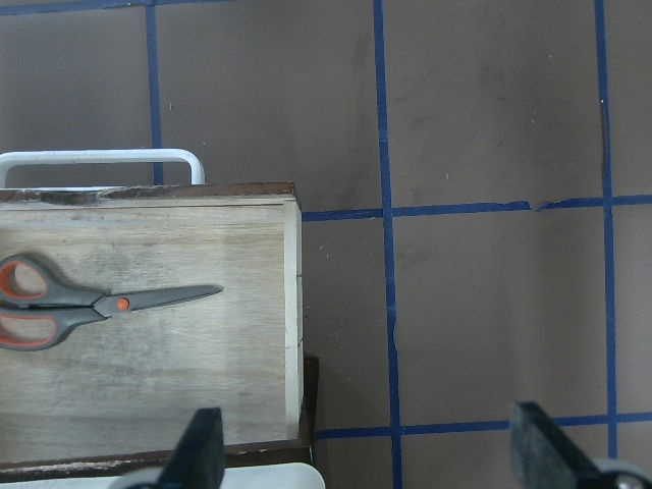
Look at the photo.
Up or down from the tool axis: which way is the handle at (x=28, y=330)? Down.
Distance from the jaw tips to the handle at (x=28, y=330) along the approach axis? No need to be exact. Approx. 0.23 metres.
